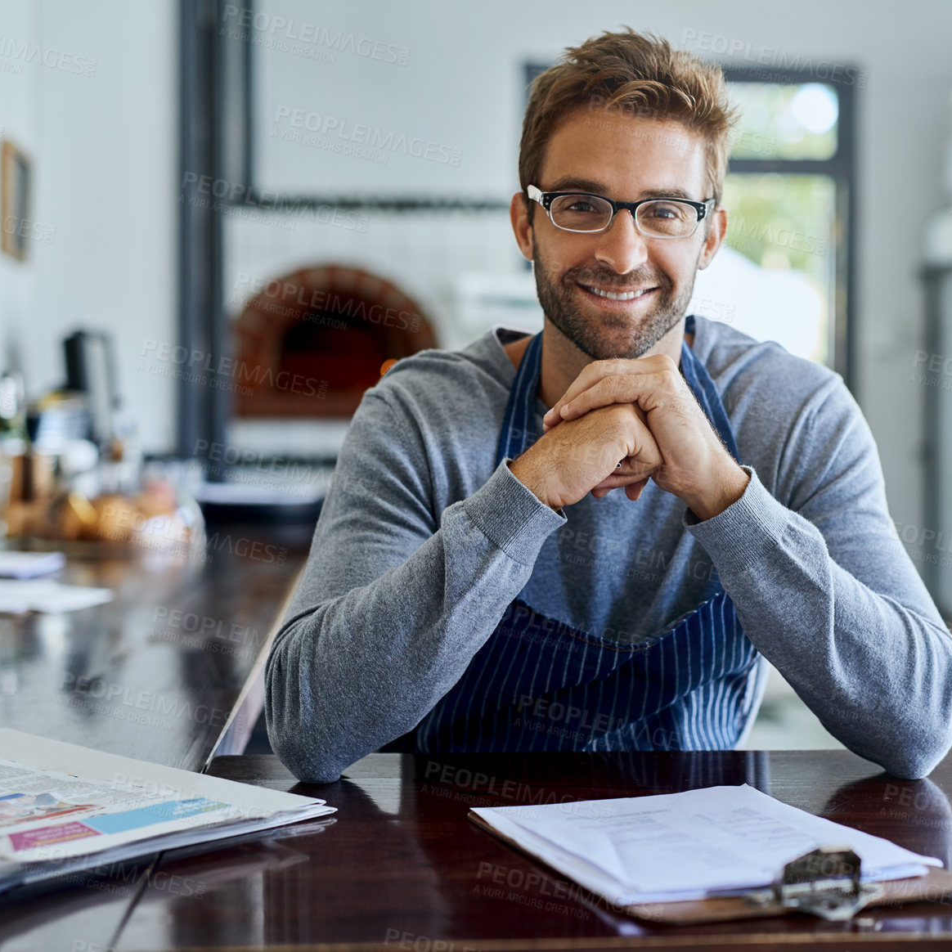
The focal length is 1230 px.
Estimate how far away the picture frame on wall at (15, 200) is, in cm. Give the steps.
Opposite edges: (15, 144), (15, 260)
Physical size ≈ 34.3 cm
Size in pixels = 260 - 144 = 116 px
Distance from the camera = focal length × physical size / size in pixels = 1230 × 34.3 / 116 = 363.7 cm
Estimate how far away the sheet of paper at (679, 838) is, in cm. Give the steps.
Opposite edges: (475, 809), (943, 864)
Physical size ≈ 32.1 cm
Size in pixels = √((943 - 475)² + (864 - 809)²) = 471 px
Distance from the camera = focal length × physical size / size in pixels = 1230 × 32.1 / 471 = 83.8 cm
